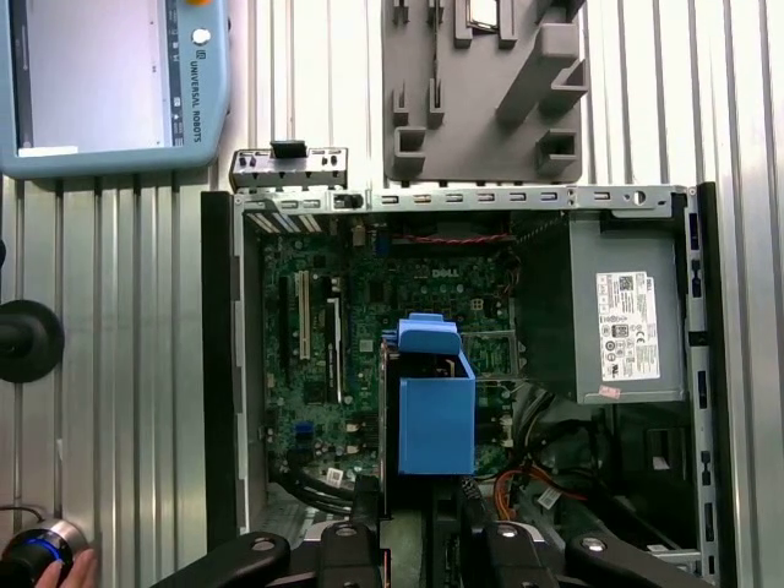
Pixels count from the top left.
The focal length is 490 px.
Query: Which is the smaller physical object here, the white sticker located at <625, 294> or the grey power supply box located at <600, 312>?
Result: the white sticker
Query: The motherboard located at <338, 290> is the target. Which way does the grey power supply box located at <600, 312> have to move in the image to reach it, right or left?
Result: left
Query: The white sticker stays where it is. Does the motherboard located at <338, 290> need to be moved left or right to reach it?
Result: right
